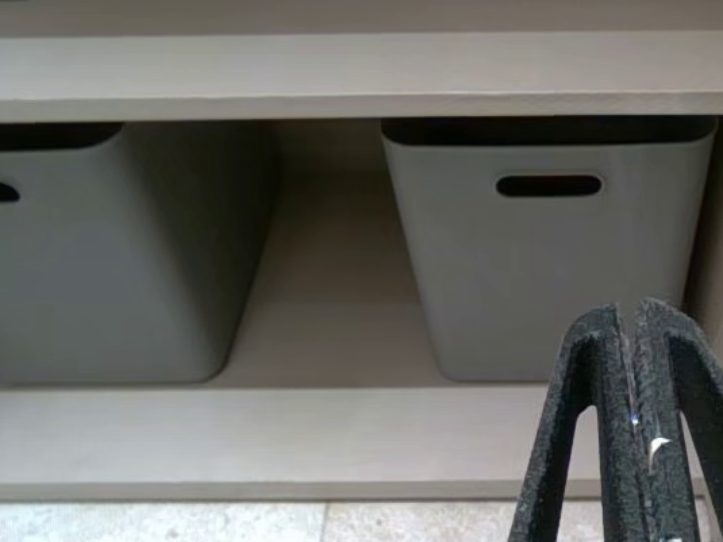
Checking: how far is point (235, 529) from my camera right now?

844 mm

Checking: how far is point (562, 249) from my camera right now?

709 mm

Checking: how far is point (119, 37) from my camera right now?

599 mm

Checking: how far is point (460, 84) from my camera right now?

515 mm

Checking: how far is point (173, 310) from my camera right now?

847 mm

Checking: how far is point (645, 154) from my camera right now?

625 mm

